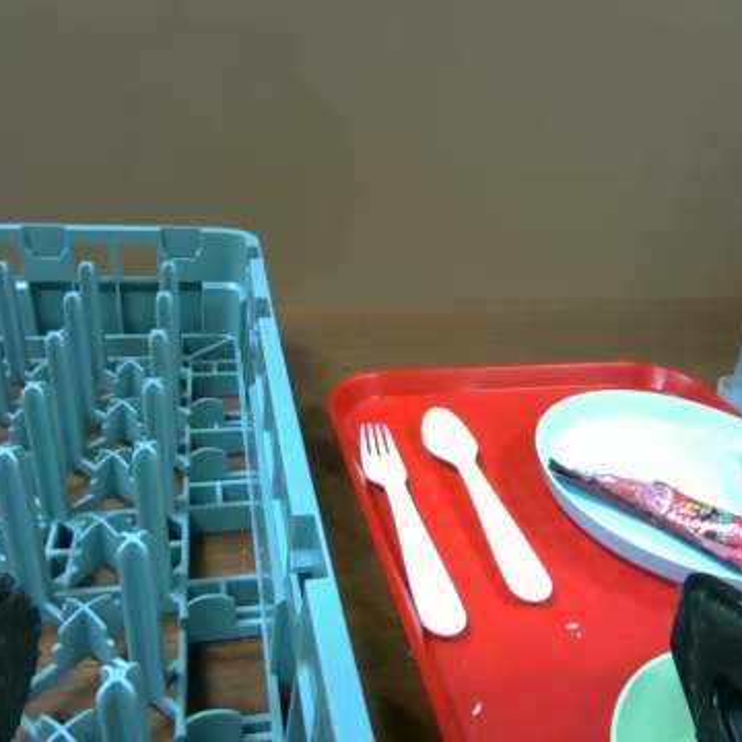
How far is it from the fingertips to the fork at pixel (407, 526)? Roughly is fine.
267 mm
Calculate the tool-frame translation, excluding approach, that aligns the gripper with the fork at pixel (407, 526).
26 mm to the right / 158 mm down
